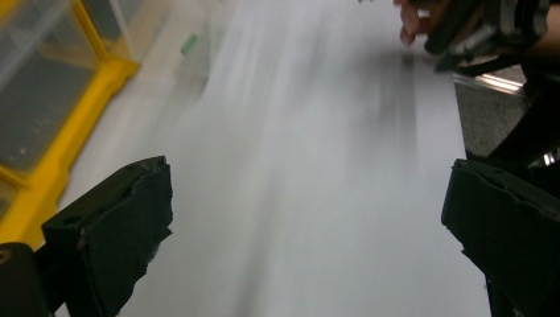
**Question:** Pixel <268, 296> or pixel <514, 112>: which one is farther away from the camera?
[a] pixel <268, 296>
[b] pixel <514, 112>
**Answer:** b

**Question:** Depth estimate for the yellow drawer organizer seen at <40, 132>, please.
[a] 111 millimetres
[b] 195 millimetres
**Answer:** b

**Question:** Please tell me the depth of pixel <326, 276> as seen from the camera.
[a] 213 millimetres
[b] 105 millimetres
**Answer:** a

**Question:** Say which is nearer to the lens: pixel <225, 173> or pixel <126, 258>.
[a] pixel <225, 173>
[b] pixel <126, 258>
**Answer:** b

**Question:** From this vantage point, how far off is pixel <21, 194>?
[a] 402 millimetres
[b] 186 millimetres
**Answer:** b

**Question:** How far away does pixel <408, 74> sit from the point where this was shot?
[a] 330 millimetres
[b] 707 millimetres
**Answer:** a

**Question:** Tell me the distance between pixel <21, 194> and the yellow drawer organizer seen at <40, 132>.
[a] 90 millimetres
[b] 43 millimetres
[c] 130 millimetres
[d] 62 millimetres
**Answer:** b

